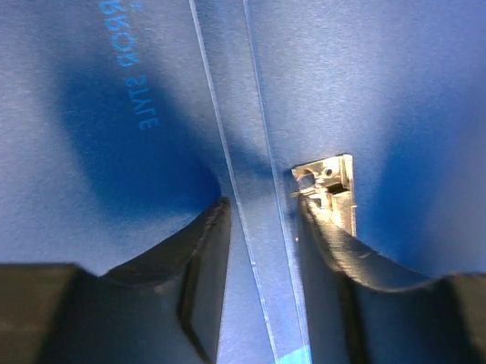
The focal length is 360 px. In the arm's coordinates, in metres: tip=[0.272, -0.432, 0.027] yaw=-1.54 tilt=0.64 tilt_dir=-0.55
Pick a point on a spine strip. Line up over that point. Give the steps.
Spine strip: at (229, 76)
Spot straight below the gripper: (258, 199)
Error right in the image ≈ -0.010 m
Error up in the image ≈ 0.052 m
Image right, in the arm's axes = (cos(yaw), sin(yaw)) = (cos(-1.54), sin(-1.54)) = (0.031, -1.000)
Image up, in the arm's axes = (-sin(yaw), cos(yaw)) = (1.000, 0.031)
Move = error right × image right + error up × image up = -0.010 × (0.031, -1.000) + 0.052 × (1.000, 0.031) = (0.052, 0.012) m
New position = tip + move = (0.272, -0.432) + (0.052, 0.012) = (0.324, -0.420) m
Length of the move = √(0.052² + 0.012²) = 0.053 m
Lined up to begin with (within 0.02 m)? 0.053 ≥ 0.02, so no
